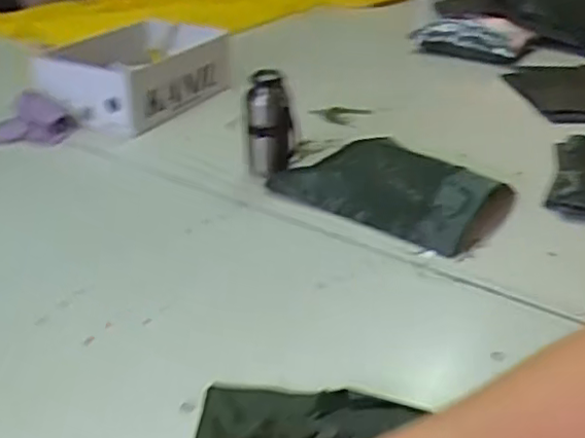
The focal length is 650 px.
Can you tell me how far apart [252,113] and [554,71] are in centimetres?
90.8

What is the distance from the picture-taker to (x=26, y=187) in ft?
3.10

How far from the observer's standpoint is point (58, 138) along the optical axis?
4.051 ft

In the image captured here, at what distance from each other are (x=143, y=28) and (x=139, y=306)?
1.00 metres

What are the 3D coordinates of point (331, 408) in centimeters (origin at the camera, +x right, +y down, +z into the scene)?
(3.6, 17.7, 60.9)

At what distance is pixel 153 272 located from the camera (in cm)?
79.3

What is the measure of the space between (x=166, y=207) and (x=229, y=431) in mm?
426

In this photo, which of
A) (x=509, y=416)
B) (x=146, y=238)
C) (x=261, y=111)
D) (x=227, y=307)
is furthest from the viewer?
(x=261, y=111)

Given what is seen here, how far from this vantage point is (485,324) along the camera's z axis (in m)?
0.72

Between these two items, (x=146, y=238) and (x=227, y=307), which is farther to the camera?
(x=146, y=238)

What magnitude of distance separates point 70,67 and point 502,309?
35.14 inches

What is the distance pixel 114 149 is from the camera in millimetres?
1130

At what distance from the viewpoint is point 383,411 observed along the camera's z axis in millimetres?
600

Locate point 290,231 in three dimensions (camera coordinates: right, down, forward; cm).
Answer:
(-0.2, 1.8, 90.4)

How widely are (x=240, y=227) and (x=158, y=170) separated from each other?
0.24 meters

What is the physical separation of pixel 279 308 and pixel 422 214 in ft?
0.82

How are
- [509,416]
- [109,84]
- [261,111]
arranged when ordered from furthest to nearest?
[109,84] > [261,111] > [509,416]

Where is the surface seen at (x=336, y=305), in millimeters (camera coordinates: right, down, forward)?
(52, 103, 776)

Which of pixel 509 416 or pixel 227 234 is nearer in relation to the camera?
pixel 509 416

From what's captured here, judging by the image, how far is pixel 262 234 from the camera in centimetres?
89.3

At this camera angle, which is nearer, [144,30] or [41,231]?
[41,231]

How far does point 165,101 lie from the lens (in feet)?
4.07

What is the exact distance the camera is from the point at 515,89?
1.48 m
